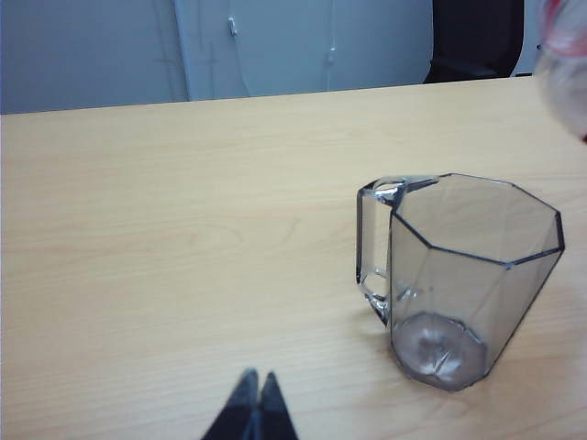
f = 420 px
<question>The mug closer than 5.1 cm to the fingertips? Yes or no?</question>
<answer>no</answer>
